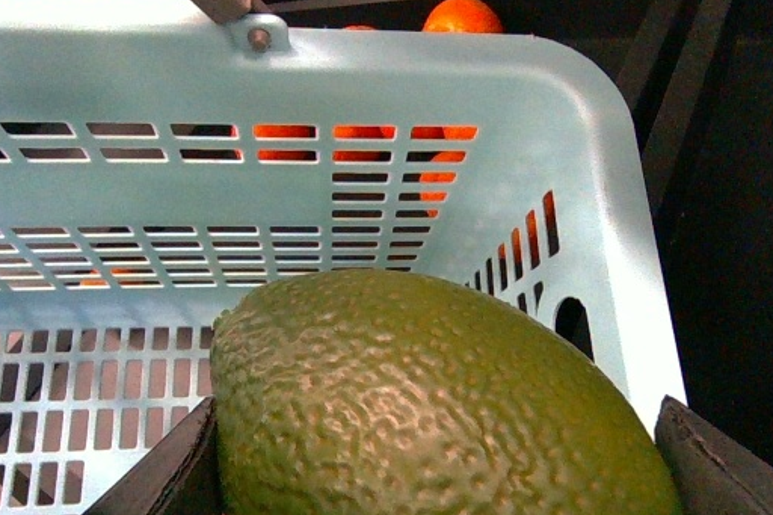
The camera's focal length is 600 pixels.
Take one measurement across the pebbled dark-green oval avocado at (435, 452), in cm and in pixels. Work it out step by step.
True span ≈ 6.1 cm
Edges: (218, 452), (659, 452)
Span in pixels = 659 - 218 = 441 px
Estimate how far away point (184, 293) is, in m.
0.328
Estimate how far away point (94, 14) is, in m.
0.169
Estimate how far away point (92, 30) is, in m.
0.169
